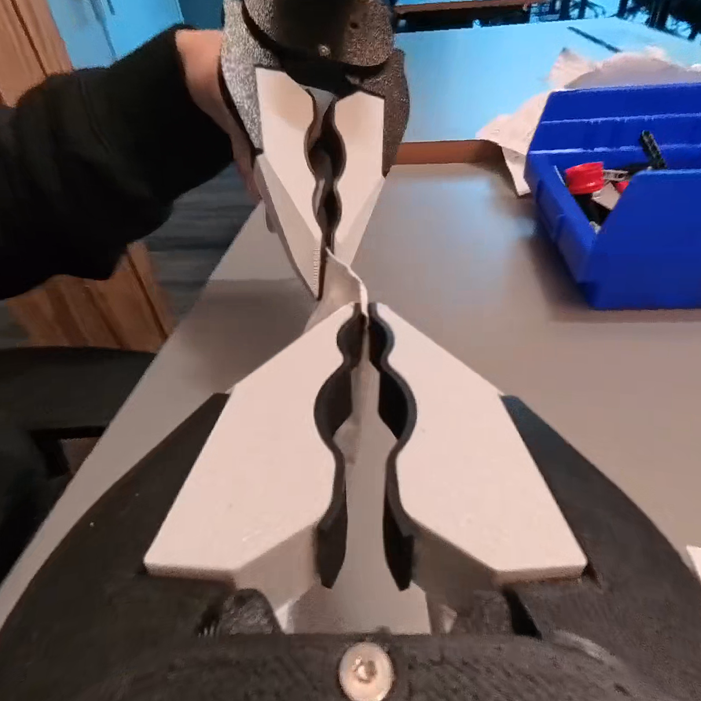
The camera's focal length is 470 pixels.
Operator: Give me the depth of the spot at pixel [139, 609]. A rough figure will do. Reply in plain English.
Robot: The spot at pixel [139, 609] appears at a camera distance of 6 centimetres.
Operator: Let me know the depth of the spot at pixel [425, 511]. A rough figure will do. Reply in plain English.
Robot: From the look of it, the spot at pixel [425, 511] is 7 centimetres from the camera.
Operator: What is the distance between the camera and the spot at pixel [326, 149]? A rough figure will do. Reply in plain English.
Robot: From the look of it, the spot at pixel [326, 149] is 22 centimetres from the camera.
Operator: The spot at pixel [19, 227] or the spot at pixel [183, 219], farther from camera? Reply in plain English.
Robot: Looking at the spot at pixel [19, 227] and the spot at pixel [183, 219], the one further back is the spot at pixel [183, 219].
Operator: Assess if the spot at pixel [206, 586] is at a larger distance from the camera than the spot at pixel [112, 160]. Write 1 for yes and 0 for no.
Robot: 0
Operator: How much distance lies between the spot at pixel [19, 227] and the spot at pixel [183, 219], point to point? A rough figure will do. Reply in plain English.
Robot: The Euclidean distance from the spot at pixel [19, 227] to the spot at pixel [183, 219] measures 225 centimetres.
